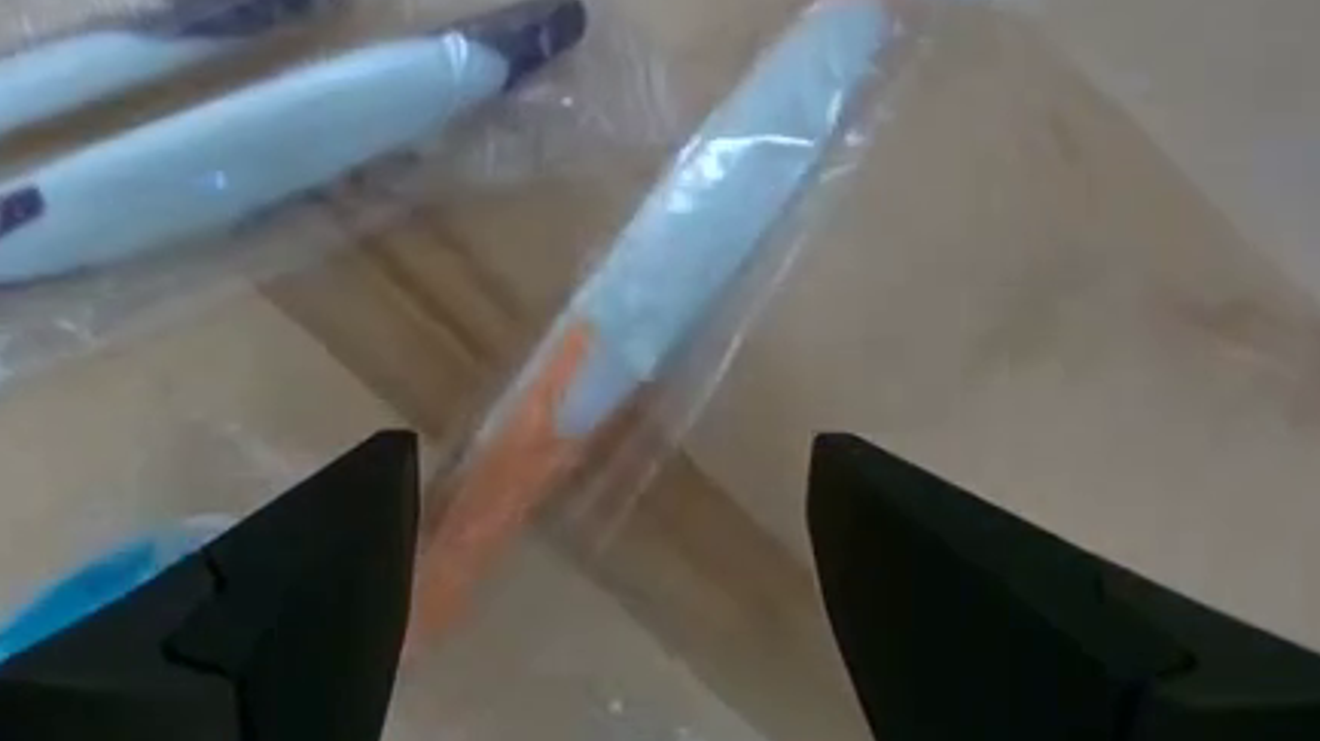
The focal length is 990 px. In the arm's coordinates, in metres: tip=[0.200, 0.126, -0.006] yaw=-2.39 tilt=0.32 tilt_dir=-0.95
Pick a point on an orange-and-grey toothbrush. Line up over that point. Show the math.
Orange-and-grey toothbrush: pixel (681, 315)
Going straight down, the gripper lands at: (608, 455)
Gap right in the image ≈ 0.009 m
Gap up in the image ≈ 0.017 m
Image right, in the arm's axes = (cos(yaw), sin(yaw)) = (cos(-2.39), sin(-2.39)) = (-0.731, -0.683)
Image up, in the arm's axes = (-sin(yaw), cos(yaw)) = (0.683, -0.731)
Move = gap right · image right + gap up · image up = 0.009 · (-0.731, -0.683) + 0.017 · (0.683, -0.731) = (0.005, -0.019) m
Goal = tip + move = (0.200, 0.126) + (0.005, -0.019) = (0.205, 0.107) m
Distance to move = √(0.005² + (-0.019)²) = 0.01965 m
Lined up already (within 0.02 m)? 0.01965 < 0.02, so yes
